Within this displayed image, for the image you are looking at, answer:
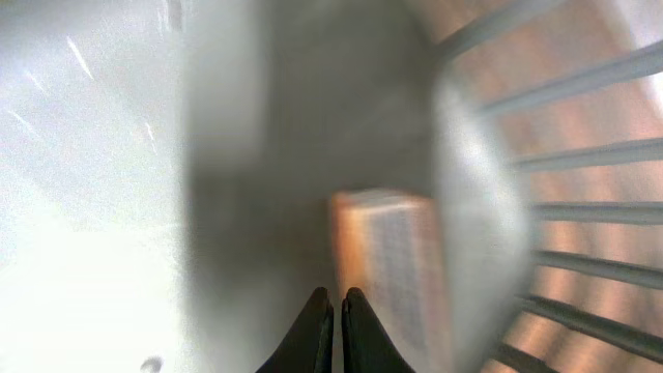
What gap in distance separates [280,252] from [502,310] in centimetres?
12.5

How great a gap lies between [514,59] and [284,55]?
97 mm

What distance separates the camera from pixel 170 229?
127mm

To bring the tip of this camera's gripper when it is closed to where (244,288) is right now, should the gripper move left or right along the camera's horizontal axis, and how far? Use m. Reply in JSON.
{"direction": "left", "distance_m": 0.036}

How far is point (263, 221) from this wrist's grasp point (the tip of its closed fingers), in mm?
56

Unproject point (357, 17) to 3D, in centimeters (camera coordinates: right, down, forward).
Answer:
(1.1, -7.9, 15.6)

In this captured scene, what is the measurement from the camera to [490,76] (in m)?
0.152

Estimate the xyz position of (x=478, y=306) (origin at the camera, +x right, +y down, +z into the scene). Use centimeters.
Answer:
(7.7, 6.4, 17.9)

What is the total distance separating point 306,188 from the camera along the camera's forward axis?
146 mm

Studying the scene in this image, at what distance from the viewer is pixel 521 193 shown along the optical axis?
18.0 cm

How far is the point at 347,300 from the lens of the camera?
82 millimetres

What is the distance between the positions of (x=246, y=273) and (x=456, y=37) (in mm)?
140

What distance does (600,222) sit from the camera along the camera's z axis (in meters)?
0.153

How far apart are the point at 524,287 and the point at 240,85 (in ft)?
0.577

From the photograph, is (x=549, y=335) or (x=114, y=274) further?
(x=549, y=335)

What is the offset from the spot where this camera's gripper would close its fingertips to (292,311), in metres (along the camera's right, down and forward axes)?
(-0.017, 0.019, 0.049)

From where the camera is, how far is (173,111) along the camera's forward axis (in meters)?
0.127

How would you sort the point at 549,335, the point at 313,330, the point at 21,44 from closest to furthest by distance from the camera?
the point at 313,330, the point at 21,44, the point at 549,335

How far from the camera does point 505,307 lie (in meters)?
0.179

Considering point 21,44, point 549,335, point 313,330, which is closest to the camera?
point 313,330

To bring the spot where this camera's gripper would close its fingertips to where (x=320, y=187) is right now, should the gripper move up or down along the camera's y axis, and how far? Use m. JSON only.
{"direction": "up", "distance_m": 0.034}

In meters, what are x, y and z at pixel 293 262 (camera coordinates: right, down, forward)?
(-0.018, 0.032, 0.144)

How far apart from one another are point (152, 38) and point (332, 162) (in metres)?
0.084

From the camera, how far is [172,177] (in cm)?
12.7

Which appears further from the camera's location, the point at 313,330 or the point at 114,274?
the point at 114,274

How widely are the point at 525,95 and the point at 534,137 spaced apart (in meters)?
0.021

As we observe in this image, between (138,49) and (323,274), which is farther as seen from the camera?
(323,274)
